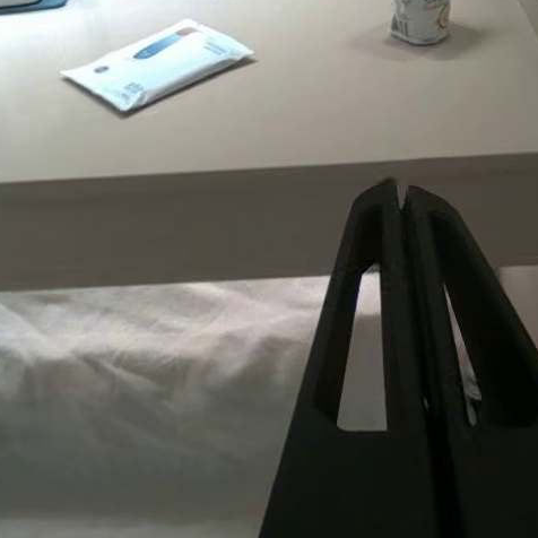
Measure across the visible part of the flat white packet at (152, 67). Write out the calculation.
Real span ~ 12.3 cm
Edges: (92, 94), (229, 35)
Span in the image = sqrt((229 - 92)**2 + (94 - 35)**2) = 149 px
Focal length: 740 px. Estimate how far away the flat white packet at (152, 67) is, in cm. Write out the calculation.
Distance = focal length * real span / span in the image = 740 * 12.3 / 149 = 61.1 cm
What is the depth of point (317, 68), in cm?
57.1
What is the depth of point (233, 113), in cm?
52.5
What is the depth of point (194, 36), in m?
0.61
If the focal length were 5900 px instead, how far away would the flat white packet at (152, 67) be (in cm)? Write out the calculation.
Distance = focal length * real span / span in the image = 5900 * 12.3 / 149 = 487.0 cm
